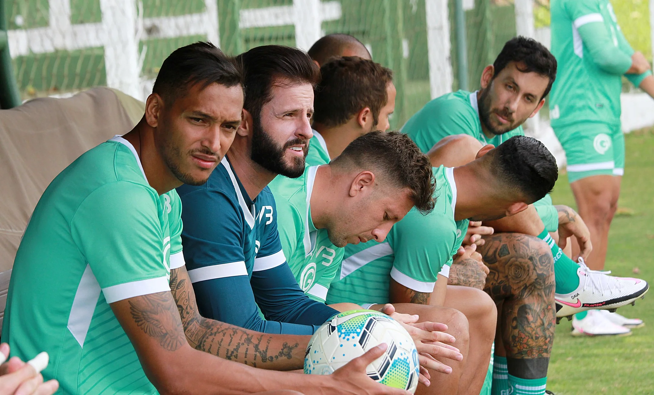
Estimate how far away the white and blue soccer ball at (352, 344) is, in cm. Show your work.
Edges: (308, 343), (419, 363)
Real size ≈ 35.4 cm
Size in pixels = √((419 − 308)² + (363 − 343)²) = 113 px
Focal length ≈ 1400 px
Depth = focal length × real size ÷ size in pixels = 1400 × 35.4 ÷ 113 = 438.6 cm
